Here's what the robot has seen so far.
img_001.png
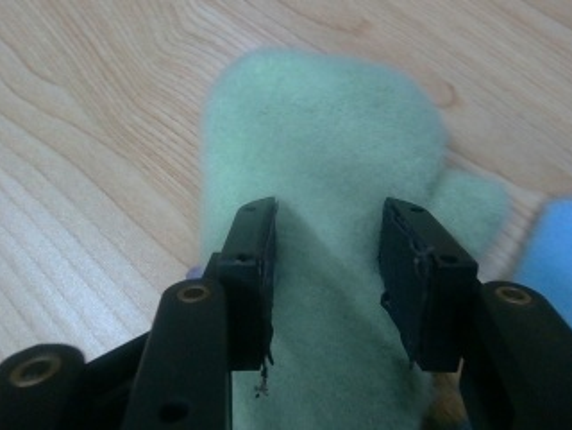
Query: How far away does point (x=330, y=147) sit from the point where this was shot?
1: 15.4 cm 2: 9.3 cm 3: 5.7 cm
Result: 2
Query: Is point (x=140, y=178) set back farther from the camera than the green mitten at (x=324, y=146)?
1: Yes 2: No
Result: 1
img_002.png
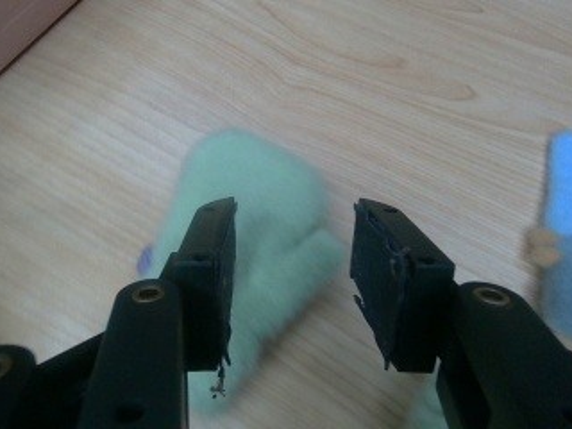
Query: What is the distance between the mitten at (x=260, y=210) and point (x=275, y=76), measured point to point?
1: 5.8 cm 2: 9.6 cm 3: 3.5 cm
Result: 2
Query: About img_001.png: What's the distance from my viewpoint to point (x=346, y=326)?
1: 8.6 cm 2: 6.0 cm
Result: 1
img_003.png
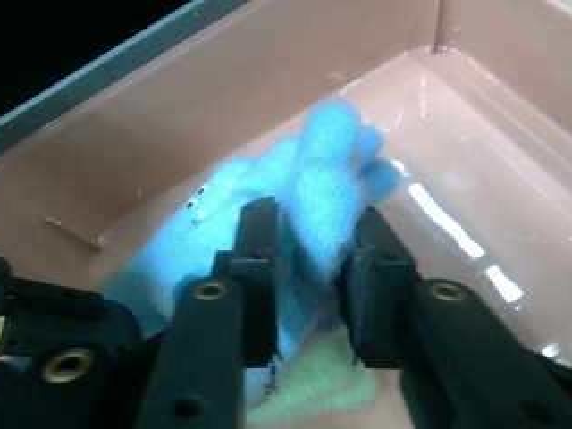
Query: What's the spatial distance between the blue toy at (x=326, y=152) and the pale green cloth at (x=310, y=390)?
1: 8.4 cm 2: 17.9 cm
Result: 1
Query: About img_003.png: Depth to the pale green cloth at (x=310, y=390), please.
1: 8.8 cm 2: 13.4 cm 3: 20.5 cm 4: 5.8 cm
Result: 2
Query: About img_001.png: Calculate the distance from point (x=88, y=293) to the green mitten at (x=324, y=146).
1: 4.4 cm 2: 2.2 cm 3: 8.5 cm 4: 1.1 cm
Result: 3
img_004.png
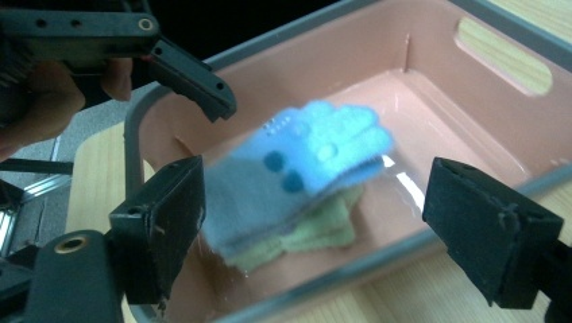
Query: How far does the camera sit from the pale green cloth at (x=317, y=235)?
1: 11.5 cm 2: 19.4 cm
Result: 2
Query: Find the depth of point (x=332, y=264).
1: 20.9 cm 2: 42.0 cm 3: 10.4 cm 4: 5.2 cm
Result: 1
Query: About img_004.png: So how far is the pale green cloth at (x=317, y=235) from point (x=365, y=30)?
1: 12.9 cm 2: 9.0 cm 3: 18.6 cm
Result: 3
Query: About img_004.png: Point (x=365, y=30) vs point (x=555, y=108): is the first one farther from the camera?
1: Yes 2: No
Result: 1
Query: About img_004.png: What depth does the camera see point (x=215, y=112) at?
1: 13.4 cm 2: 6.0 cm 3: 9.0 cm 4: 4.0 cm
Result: 1
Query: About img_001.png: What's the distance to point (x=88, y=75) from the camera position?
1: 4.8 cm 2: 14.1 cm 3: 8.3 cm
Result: 2
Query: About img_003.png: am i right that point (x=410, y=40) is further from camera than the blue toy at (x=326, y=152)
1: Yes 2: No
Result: 1
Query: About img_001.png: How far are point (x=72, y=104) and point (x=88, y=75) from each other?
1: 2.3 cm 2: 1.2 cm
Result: 2
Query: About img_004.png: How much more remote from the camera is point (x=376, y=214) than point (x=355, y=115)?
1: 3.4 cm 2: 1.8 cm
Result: 1
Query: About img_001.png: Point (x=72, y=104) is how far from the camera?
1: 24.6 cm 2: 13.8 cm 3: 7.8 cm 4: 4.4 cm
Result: 2
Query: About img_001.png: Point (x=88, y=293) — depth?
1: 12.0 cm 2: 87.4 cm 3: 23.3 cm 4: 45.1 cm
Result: 1
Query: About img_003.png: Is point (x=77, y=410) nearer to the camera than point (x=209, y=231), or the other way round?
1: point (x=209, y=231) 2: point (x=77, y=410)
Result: 2
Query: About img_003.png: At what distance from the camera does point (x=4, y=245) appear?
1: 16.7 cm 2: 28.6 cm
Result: 1
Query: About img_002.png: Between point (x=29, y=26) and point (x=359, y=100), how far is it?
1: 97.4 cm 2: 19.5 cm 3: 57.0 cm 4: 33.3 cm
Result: 2
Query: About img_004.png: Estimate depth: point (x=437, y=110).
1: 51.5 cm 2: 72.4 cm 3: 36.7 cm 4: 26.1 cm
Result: 4
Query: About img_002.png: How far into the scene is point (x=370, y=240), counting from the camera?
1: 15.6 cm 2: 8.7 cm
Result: 2
